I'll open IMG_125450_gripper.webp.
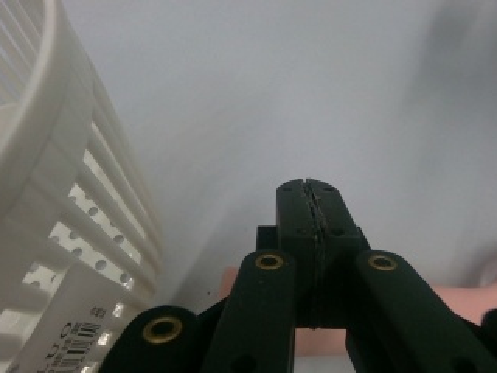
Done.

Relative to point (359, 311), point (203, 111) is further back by 12.1 centimetres.
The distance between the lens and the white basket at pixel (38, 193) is 5.7 centimetres.
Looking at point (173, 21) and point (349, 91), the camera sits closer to point (349, 91).
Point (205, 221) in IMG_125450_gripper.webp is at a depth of 15.7 centimetres.
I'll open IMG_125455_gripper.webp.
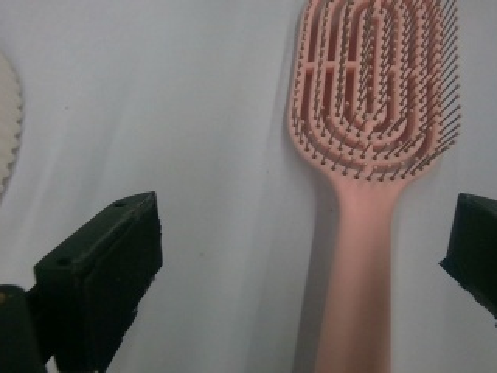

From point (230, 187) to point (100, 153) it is 6.9 centimetres.
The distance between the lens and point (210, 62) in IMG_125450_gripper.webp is 20.7 centimetres.
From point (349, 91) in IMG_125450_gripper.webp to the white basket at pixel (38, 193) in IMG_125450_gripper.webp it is 17.5 centimetres.
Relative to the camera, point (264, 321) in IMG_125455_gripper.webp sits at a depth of 14.4 centimetres.
